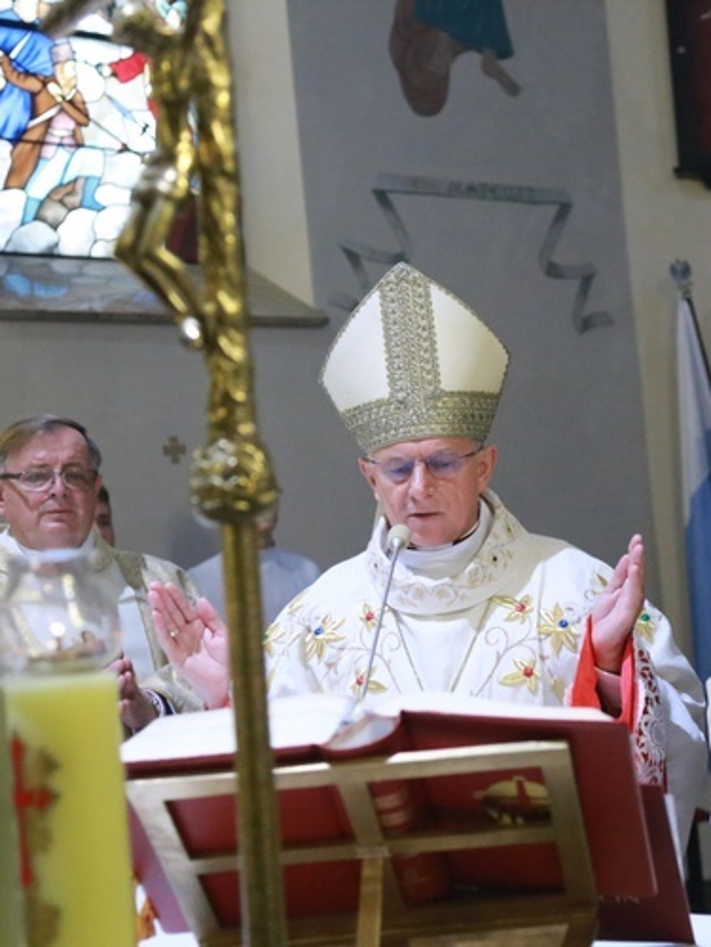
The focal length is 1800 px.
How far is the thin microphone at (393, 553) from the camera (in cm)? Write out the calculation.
Edges: (399, 523), (366, 697)
Actual size parallel to the image plane: about 37.2 cm
Size in pixels = sqrt((399 - 366)^2 + (697 - 523)^2) = 177 px
Distance = focal length * actual size / size in pixels = 1800 * 37.2 / 177 = 378.3 cm
